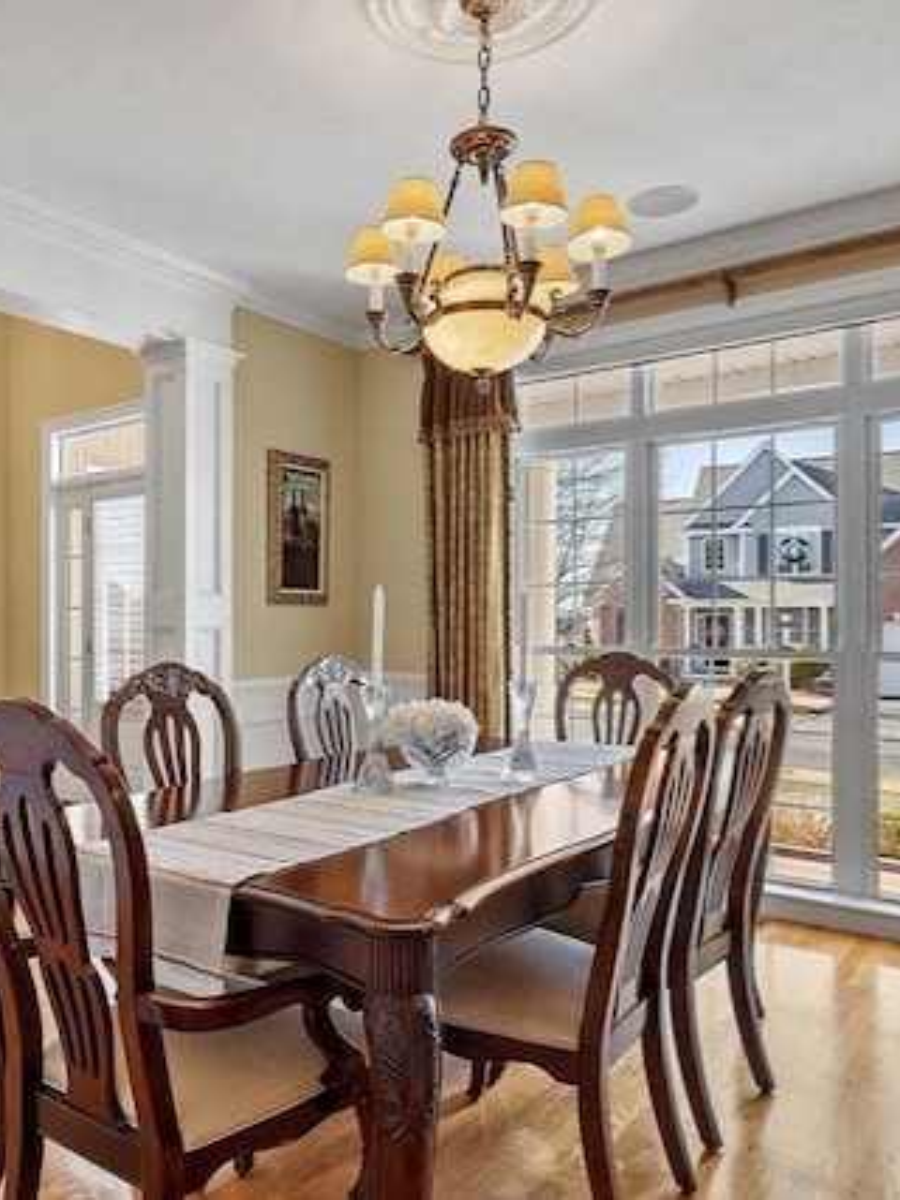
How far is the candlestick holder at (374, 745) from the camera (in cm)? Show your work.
Edges: (375, 684), (374, 794)
True size ≈ 27.4 cm
Size in pixels = sqrt((375 - 374)^2 + (794 - 684)^2) = 110 px
Focal length ≈ 990 px
Distance from the camera = focal length * true size / size in pixels = 990 * 27.4 / 110 = 246.6 cm
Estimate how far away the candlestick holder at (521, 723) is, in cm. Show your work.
Edges: (526, 678), (519, 781)
True size ≈ 28.4 cm
Size in pixels = sqrt((526 - 519)^2 + (781 - 678)^2) = 103 px
Distance from the camera = focal length * true size / size in pixels = 990 * 28.4 / 103 = 273.0 cm
